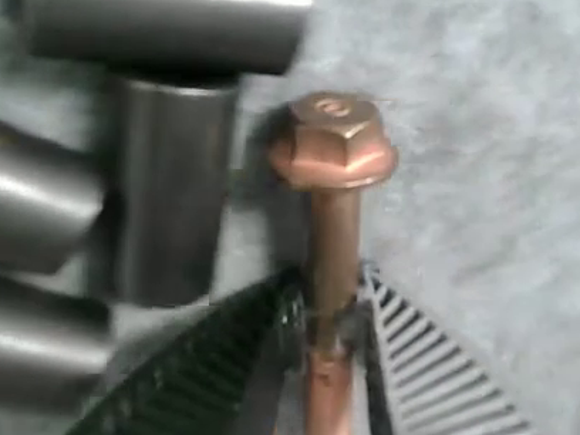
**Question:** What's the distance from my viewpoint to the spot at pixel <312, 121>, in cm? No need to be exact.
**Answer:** 10 cm

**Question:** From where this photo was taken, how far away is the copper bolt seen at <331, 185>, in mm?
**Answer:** 97 mm

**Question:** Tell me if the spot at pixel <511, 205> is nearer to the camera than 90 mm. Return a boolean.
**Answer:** false

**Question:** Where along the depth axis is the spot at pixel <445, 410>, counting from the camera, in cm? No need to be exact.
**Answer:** 9 cm

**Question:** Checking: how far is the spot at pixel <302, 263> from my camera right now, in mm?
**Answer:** 125 mm

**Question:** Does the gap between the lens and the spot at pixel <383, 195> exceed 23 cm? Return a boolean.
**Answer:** false

